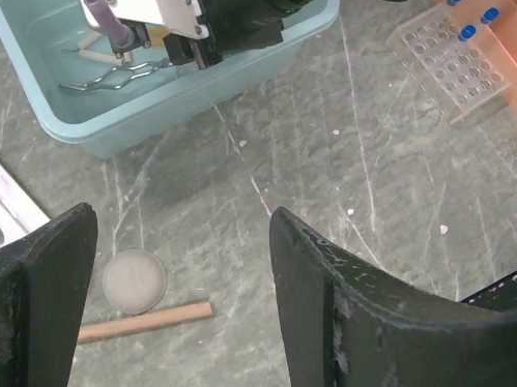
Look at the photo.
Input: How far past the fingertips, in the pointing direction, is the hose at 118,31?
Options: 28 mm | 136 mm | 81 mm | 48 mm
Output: 136 mm
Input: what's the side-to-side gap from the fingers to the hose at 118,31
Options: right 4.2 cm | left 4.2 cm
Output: left 4.2 cm
